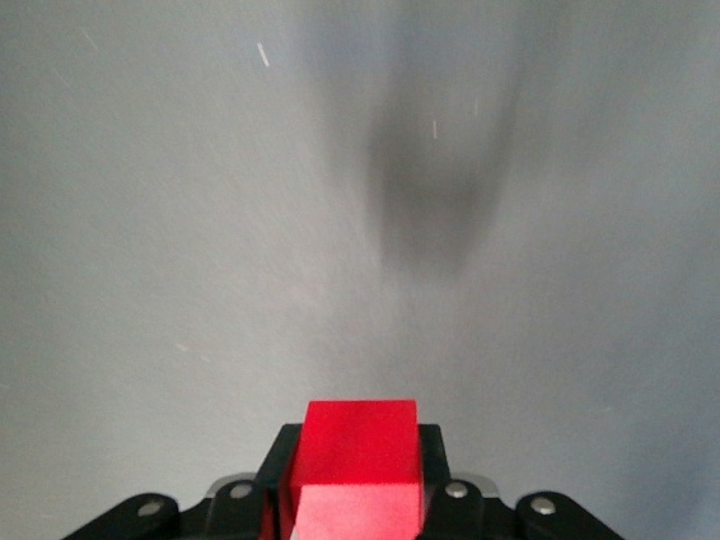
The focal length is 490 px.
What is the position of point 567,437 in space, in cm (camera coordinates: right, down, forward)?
(11.3, 9.1, 25.8)

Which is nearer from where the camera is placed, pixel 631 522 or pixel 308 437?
pixel 308 437

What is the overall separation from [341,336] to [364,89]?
112 mm

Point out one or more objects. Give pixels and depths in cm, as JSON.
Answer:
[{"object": "red cube", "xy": [355, 484], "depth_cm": 12.3}]

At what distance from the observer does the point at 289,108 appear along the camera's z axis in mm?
190

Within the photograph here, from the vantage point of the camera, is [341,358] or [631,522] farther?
[631,522]

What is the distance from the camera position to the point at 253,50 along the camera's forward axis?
182mm

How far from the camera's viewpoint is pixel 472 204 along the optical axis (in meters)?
0.20

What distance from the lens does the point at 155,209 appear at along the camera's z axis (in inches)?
8.33

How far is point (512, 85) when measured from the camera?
0.18m

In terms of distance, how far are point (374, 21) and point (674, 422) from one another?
0.24 m

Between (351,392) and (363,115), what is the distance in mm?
137

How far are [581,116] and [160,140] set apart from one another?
16.4 cm

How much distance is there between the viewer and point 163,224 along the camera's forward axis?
0.704 ft

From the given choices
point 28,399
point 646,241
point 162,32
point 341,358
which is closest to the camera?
point 162,32

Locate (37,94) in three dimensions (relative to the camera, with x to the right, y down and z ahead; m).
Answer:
(-0.122, -0.066, 0.193)

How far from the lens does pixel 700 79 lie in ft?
0.58

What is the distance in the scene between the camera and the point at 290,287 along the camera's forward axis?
225 millimetres
